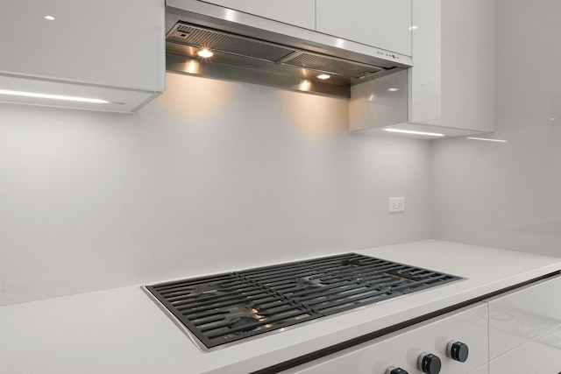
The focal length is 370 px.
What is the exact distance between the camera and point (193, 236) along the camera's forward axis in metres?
1.39

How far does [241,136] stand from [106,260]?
0.67 m

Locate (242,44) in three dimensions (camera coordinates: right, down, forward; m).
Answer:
(-0.13, -0.48, 1.25)

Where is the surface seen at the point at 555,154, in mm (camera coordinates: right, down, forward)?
(1221, -144, 1664)

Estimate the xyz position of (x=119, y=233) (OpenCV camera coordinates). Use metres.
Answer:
(-0.54, 0.16, 1.25)

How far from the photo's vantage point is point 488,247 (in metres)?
1.92

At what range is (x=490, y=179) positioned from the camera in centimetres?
191

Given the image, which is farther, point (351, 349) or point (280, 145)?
point (280, 145)

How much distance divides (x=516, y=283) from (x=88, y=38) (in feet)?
5.14

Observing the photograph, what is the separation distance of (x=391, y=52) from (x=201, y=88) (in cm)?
74

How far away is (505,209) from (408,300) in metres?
1.09

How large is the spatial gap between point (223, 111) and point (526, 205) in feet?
4.81

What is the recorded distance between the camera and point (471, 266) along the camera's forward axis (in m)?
1.51

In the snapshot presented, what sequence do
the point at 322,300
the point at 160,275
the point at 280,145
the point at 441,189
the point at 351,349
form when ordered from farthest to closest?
the point at 441,189
the point at 280,145
the point at 160,275
the point at 322,300
the point at 351,349

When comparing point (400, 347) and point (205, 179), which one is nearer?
point (400, 347)

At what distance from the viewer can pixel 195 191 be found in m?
1.39

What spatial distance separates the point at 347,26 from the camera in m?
1.30

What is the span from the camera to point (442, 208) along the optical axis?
7.01ft

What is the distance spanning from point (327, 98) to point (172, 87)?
724 millimetres

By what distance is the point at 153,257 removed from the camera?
1.31m

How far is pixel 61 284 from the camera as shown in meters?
1.16

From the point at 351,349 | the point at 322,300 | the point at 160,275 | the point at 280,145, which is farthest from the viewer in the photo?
the point at 280,145

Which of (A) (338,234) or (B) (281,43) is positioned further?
(A) (338,234)
